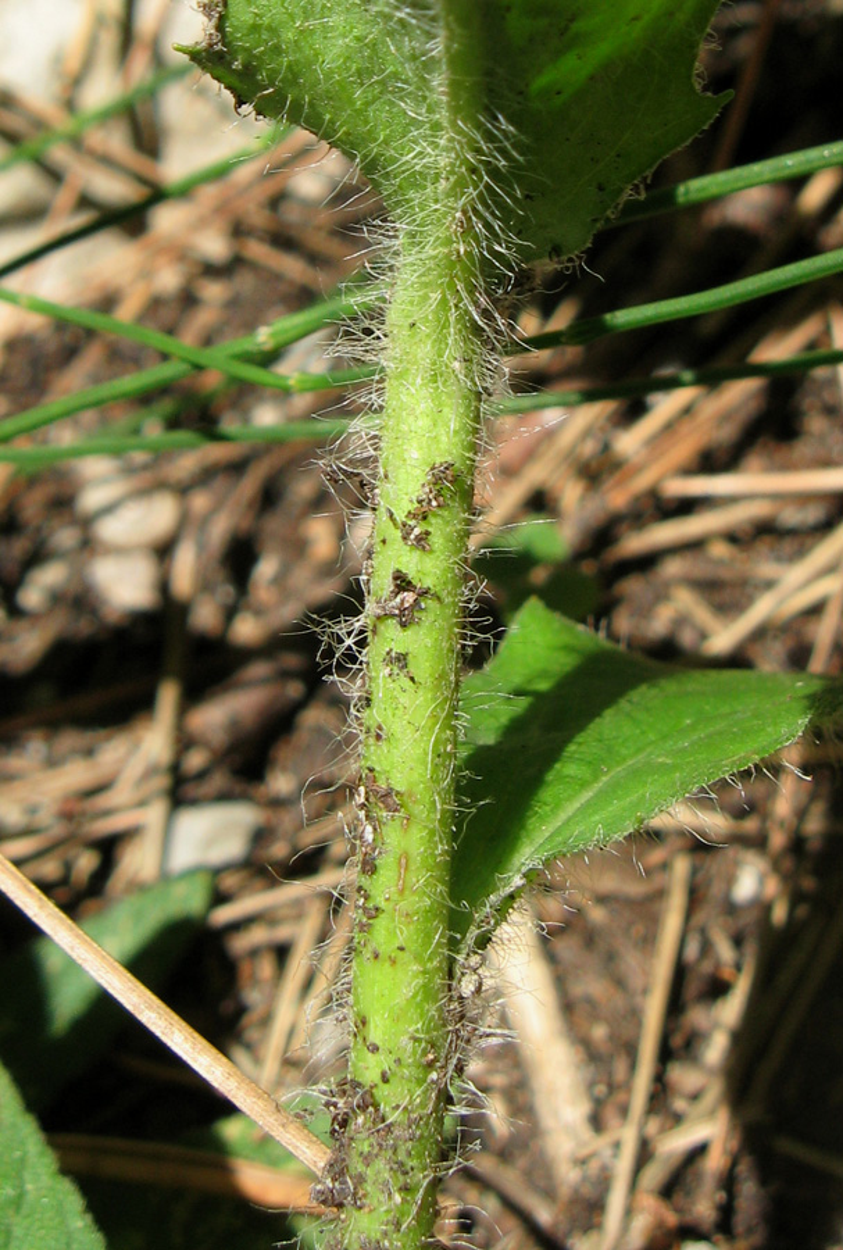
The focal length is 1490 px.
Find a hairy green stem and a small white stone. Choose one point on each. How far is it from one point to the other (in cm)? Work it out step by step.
Hairy green stem: pixel (415, 736), depth ≈ 8.7 cm
Small white stone: pixel (210, 835), depth ≈ 13.1 cm
Offset across the image ≈ 2.2 cm
Depth offset = 13.1 - 8.7 = 4.4 cm
Distance = √(offset across the image² + depth offset²) = √(2.2² + 4.4²) = 4.9 cm
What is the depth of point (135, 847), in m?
0.133
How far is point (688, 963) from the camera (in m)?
0.122
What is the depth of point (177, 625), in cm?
14.1
